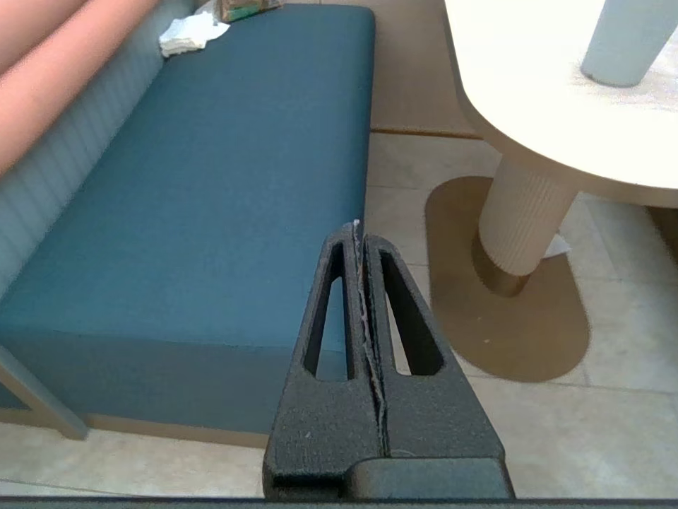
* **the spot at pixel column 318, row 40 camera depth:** 1.189 m
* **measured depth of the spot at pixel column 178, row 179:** 0.778 m
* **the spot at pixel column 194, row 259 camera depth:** 0.651 m
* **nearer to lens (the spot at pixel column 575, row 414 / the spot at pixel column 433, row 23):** the spot at pixel column 575, row 414
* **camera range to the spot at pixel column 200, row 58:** 1.112 m
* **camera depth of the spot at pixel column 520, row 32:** 0.575 m
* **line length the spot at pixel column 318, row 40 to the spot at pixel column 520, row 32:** 0.729 m
